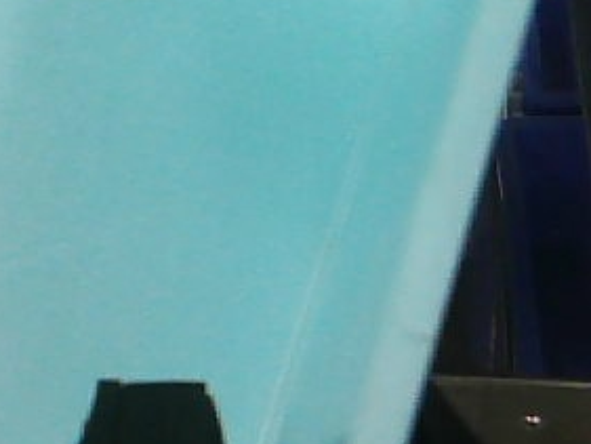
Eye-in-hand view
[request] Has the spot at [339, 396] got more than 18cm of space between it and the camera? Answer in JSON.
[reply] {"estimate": false}
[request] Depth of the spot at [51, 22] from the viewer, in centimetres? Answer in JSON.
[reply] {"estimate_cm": 19.4}
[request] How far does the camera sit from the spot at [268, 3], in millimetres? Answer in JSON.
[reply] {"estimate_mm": 200}
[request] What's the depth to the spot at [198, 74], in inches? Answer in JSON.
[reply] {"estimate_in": 7.7}
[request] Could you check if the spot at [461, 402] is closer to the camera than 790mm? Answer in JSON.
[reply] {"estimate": true}
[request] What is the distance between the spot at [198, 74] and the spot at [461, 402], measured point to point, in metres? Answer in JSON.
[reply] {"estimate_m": 0.221}
